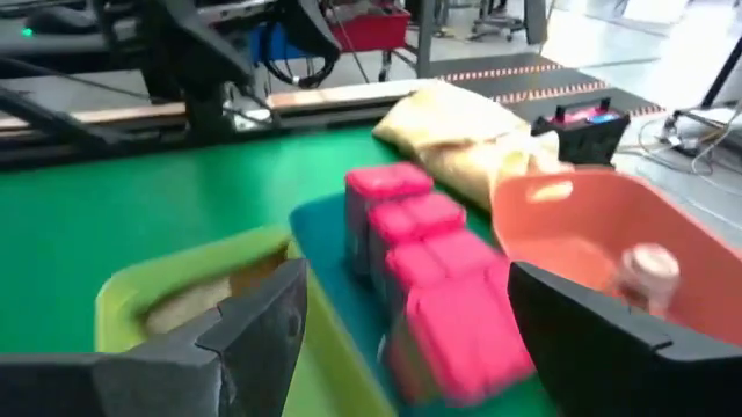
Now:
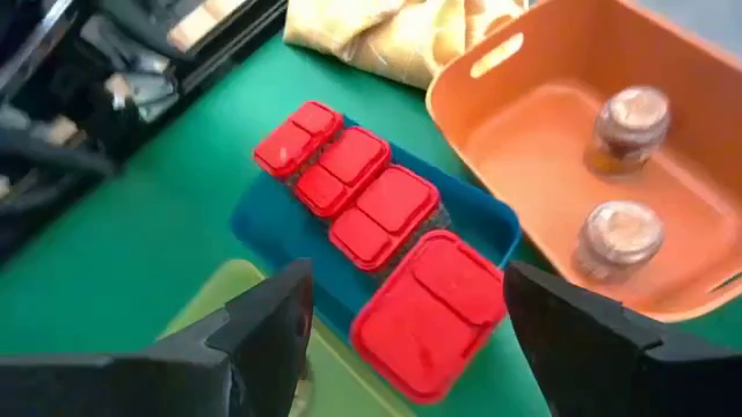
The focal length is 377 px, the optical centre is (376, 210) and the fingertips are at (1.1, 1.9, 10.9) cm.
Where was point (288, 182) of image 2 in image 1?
[366, 203]
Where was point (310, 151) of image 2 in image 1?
[398, 192]
